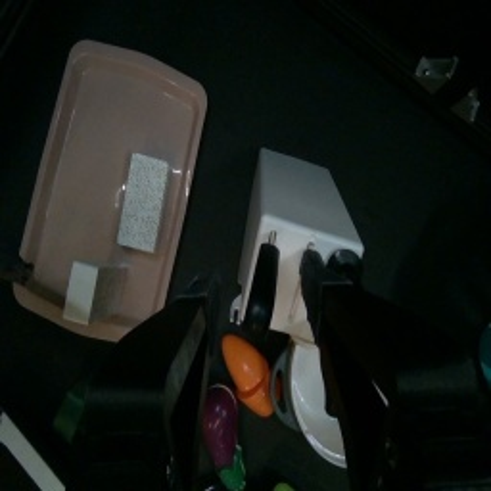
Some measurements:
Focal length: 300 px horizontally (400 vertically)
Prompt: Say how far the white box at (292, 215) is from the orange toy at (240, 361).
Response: About 139 mm.

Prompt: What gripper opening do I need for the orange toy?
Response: Approximately 36 mm.

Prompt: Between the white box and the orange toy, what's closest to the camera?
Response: The white box, it seems.

